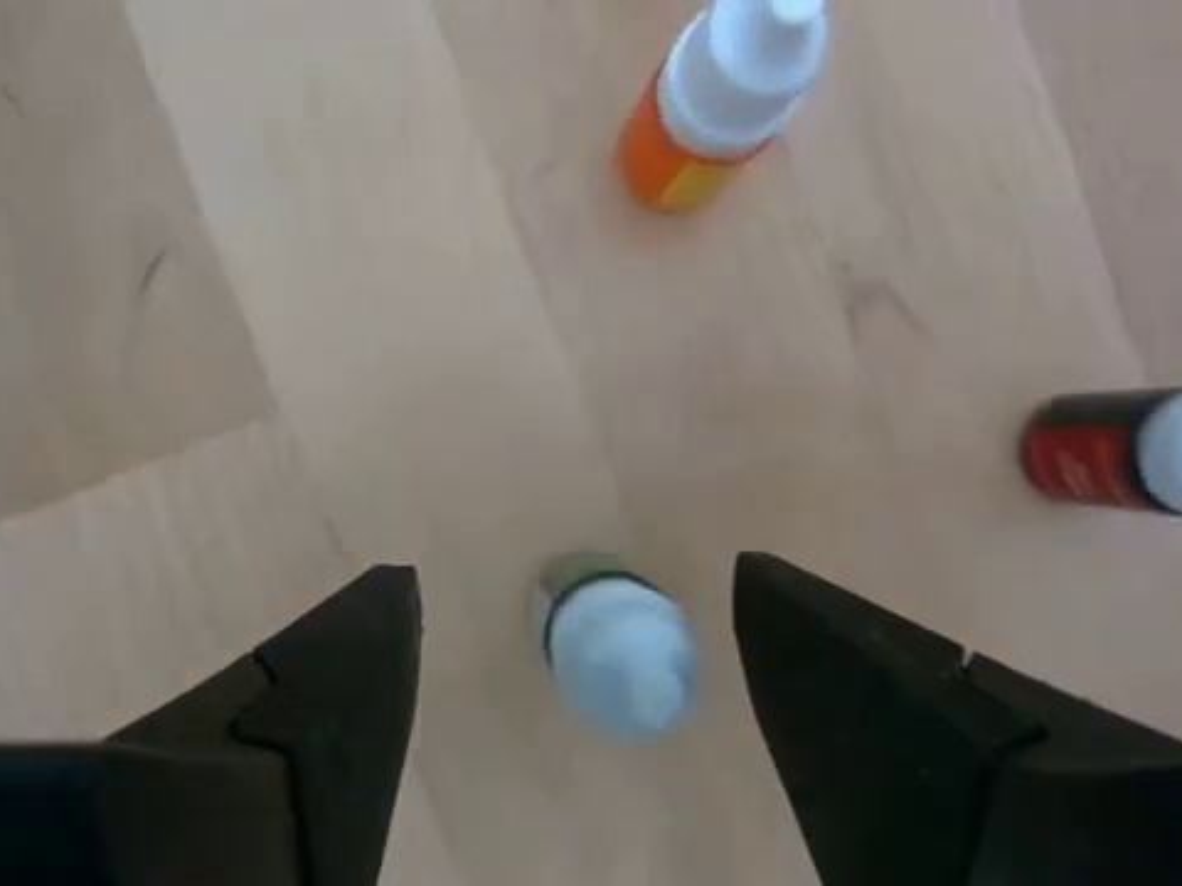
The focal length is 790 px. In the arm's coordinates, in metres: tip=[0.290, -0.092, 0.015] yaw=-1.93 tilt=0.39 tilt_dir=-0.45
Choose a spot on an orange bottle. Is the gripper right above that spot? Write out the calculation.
Orange bottle: at (712, 99)
Spot straight below the gripper: (584, 580)
Error right in the picture ~ 0.015 m
Error up in the picture ~ 0.063 m
Picture right, in the arm's axes = (cos(yaw), sin(yaw)) = (cos(-1.93), sin(-1.93)) = (-0.352, -0.936)
Picture up, in the arm's axes = (-sin(yaw), cos(yaw)) = (0.936, -0.352)
Move = error right * picture right + error up * picture up = 0.015 * (-0.352, -0.936) + 0.063 * (0.936, -0.352) = (0.054, -0.036) m
New position = tip + move = (0.290, -0.092) + (0.054, -0.036) = (0.344, -0.128) m
Length of the move = sqrt(0.054**2 + (-0.036)**2) = 0.065 m
Lined up (within 0.02 m)? 0.065 >= 0.02, so no
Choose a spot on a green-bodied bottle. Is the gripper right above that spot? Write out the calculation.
Green-bodied bottle: at (621, 653)
Spot straight below the gripper: (584, 580)
Error right in the picture ~ 0.002 m
Error up in the picture ~ -0.007 m
Picture right, in the arm's axes = (cos(yaw), sin(yaw)) = (cos(-1.93), sin(-1.93)) = (-0.352, -0.936)
Picture up, in the arm's axes = (-sin(yaw), cos(yaw)) = (0.936, -0.352)
Move = error right * picture right + error up * picture up = 0.002 * (-0.352, -0.936) + (-0.007) * (0.936, -0.352) = (-0.007, 0.001) m
New position = tip + move = (0.290, -0.092) + (-0.007, 0.001) = (0.283, -0.091) m
Length of the move = sqrt((-0.007)**2 + 0.001**2) = 0.007 m
Lined up (within 0.02 m)? 0.007 < 0.02, so yes
